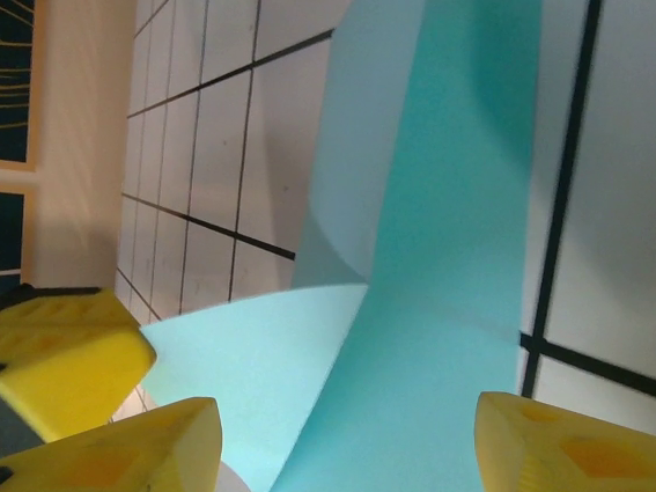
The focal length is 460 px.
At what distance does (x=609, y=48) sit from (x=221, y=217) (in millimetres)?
241

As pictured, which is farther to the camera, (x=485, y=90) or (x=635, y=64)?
(x=485, y=90)

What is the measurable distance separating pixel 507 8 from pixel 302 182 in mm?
114

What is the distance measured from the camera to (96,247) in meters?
0.684

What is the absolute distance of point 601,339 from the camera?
0.100 metres

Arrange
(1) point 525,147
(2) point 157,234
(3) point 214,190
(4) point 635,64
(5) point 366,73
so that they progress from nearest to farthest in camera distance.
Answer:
(4) point 635,64, (1) point 525,147, (5) point 366,73, (3) point 214,190, (2) point 157,234

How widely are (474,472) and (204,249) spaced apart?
0.808 feet

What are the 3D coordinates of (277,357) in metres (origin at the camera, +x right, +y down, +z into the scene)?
(-0.015, 0.032, 0.131)

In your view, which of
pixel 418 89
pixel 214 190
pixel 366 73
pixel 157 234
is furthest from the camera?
pixel 157 234

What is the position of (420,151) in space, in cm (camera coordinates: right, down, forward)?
(3.0, -3.1, 14.9)

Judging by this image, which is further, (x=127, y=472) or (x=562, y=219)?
(x=562, y=219)

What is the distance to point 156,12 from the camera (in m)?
0.488

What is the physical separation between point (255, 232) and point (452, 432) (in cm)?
15.7

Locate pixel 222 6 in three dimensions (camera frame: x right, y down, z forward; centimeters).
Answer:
(-7.2, -16.4, 31.4)

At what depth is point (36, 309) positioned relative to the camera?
0.530ft

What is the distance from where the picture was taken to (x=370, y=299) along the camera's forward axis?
0.546 feet

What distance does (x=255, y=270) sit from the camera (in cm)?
25.2

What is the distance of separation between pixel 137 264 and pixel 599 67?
19.67 inches

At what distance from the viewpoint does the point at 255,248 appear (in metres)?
0.253

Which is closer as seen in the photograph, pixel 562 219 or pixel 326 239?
pixel 562 219

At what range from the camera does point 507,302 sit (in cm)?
12.0

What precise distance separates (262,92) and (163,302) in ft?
0.777

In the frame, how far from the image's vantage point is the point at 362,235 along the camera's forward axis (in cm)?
17.3
